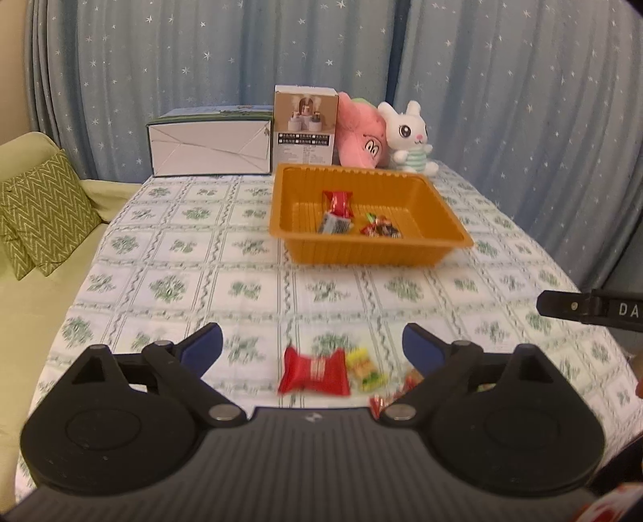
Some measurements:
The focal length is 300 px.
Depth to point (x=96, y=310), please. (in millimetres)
The depth of point (x=96, y=310) is 292 millimeters.
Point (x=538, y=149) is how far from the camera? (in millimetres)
The distance from the camera to point (x=538, y=149) is 753 millimeters.
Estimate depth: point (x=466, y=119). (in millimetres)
Measured from the camera, point (x=466, y=119) is 789 millimeters away.
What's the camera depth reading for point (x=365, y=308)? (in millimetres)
Point (x=365, y=308) has a depth from the camera of 344 millimeters.
